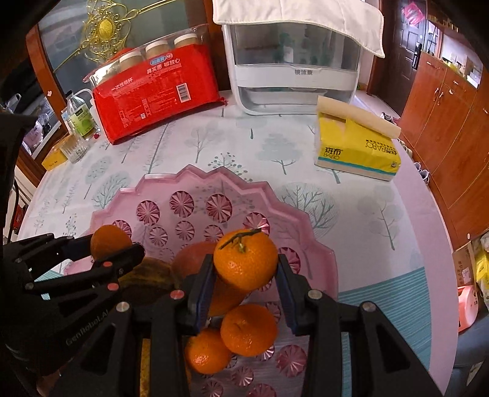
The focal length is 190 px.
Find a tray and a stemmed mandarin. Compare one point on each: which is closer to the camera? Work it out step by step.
Tray: pixel (305, 231), depth ≈ 14.0 cm
Stemmed mandarin: pixel (244, 253), depth ≈ 10.0 cm
Comparison: 10.0 < 14.0
Closer: stemmed mandarin
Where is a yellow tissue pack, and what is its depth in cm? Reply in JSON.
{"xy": [357, 146], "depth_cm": 21.1}
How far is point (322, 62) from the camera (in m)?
0.23
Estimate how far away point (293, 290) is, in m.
0.08
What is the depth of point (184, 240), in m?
0.20
